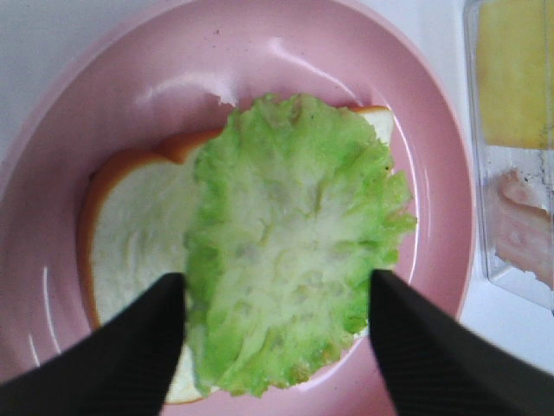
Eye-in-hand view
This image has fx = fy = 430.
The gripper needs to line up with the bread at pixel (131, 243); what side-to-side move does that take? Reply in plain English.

0.046 m to the left or so.

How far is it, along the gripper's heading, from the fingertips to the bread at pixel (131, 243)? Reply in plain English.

Close to 0.021 m.

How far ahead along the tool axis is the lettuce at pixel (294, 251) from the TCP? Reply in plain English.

I'd say 0.044 m.

